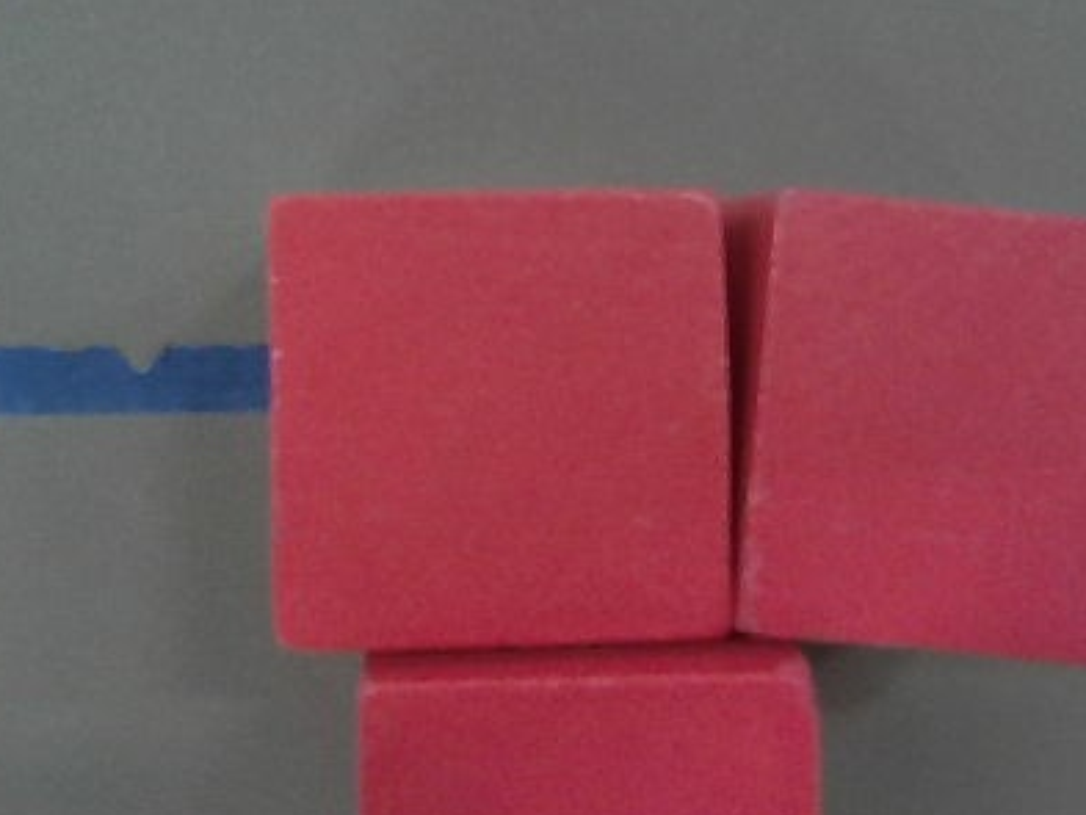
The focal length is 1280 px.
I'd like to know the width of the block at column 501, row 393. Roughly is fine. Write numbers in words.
Five centimetres

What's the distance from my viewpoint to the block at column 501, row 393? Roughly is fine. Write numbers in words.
Fourteen centimetres

